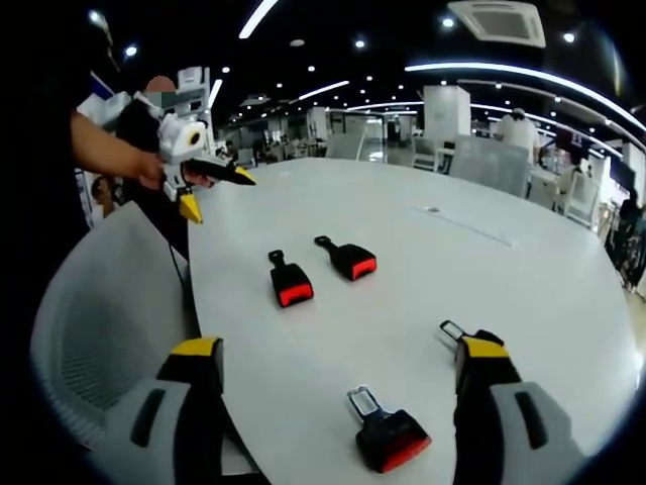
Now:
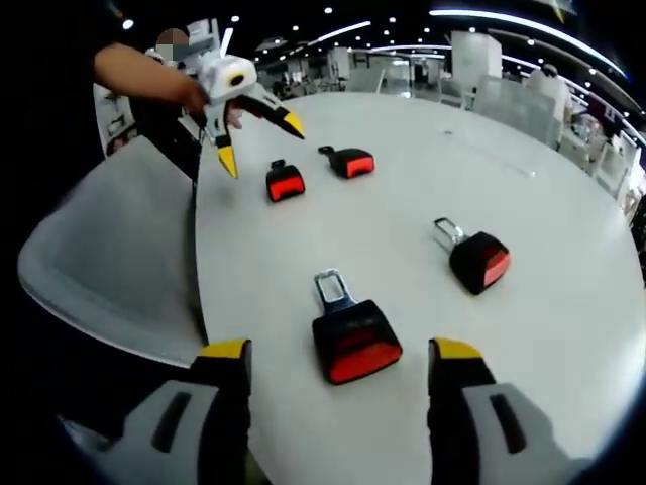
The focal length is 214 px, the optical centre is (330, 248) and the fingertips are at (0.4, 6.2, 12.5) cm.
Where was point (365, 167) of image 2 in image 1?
[369, 268]
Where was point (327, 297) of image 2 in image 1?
[363, 411]
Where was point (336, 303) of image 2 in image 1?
[372, 415]
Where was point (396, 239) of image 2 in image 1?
[408, 346]
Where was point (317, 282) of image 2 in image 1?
[350, 398]
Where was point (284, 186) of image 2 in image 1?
[293, 292]
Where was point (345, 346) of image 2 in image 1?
[388, 451]
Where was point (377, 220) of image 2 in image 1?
[387, 327]
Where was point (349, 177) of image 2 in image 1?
[354, 279]
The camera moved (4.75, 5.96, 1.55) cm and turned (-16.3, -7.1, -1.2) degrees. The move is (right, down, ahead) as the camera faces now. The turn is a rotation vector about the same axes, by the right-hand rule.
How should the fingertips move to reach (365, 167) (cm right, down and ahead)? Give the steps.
Match in image 1: (369, 268)
Lens distortion: too large to triangulate
Depth by eye ≈ 29.4 cm
Right of the camera ≈ 5.2 cm
Down from the camera ≈ -11.8 cm
From the fingertips = (right, down, depth) − fingertips = (5.2, -11.8, 29.4) − (0.4, 6.2, 12.5) = (4.8, -18.0, 16.9) cm
Would the fingertips close on that exact spot? no
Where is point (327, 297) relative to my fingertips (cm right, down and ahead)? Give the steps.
Match in image 1: (363, 411)
Lens distortion: too large to triangulate
Depth by eye ≈ 17.4 cm
Right of the camera = (x − centre x) × depth ÷ focal length = (327 − 330) × 17.4 ÷ 214 = -0.2 cm
Down from the camera = (y − centre y) × depth ÷ focal length = (297 − 248) × 17.4 ÷ 214 = 4.0 cm
From the fingertips = (right, down, depth) − fingertips = (-0.2, 4.0, 17.4) − (0.4, 6.2, 12.5) = (-0.6, -2.2, 4.9) cm
Would the fingertips close on that exact spot? no
